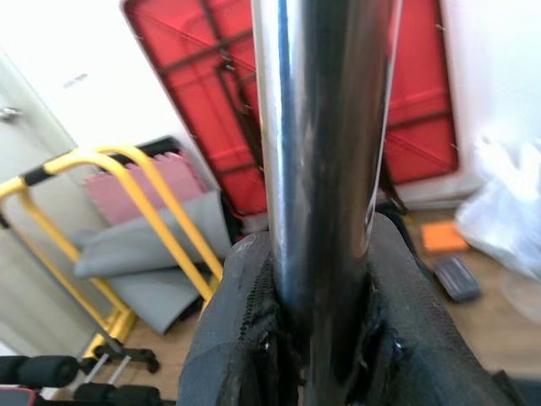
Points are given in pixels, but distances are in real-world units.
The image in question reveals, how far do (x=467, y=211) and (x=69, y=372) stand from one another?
3.745ft

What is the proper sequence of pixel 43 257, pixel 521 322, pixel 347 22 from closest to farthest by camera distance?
1. pixel 347 22
2. pixel 521 322
3. pixel 43 257

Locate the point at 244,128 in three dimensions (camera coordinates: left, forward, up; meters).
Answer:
(0.090, 1.152, 0.240)

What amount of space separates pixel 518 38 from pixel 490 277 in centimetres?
68.5

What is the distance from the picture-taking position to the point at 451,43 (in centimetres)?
99.4

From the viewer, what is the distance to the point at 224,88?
42.98 inches

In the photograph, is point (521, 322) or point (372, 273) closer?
point (372, 273)

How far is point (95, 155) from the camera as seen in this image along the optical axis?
1.04 meters

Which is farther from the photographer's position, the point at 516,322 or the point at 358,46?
the point at 516,322

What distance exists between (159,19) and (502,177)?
3.760 feet

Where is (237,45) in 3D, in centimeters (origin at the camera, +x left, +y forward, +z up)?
(10.8, 106.4, 47.9)

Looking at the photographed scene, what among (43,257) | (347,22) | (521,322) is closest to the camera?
(347,22)

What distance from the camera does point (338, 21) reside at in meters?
0.07

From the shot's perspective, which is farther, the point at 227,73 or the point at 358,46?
the point at 227,73

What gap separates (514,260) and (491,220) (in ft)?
0.42

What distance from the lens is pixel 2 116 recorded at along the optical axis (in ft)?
4.55

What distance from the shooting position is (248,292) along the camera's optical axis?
0.07 metres

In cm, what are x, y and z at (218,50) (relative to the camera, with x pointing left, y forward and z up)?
(16.8, 108.4, 47.2)

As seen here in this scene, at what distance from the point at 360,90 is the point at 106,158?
3.639 ft

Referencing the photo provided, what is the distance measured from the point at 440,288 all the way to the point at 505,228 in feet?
0.83

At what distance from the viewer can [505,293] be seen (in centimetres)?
96.7

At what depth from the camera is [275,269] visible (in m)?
0.07

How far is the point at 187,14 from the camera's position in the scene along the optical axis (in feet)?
3.43
